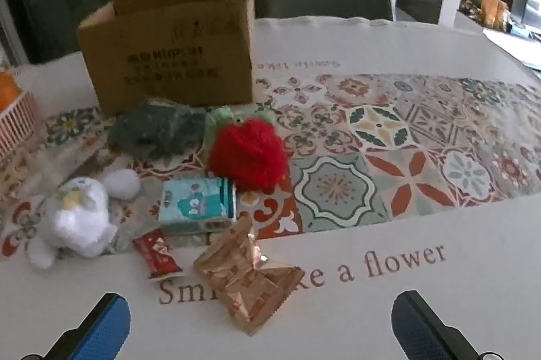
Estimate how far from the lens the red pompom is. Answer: 299 mm
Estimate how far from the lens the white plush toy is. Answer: 252 mm
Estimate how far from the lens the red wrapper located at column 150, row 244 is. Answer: 278 mm
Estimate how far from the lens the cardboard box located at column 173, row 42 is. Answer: 354 mm
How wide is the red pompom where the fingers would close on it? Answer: 79 mm
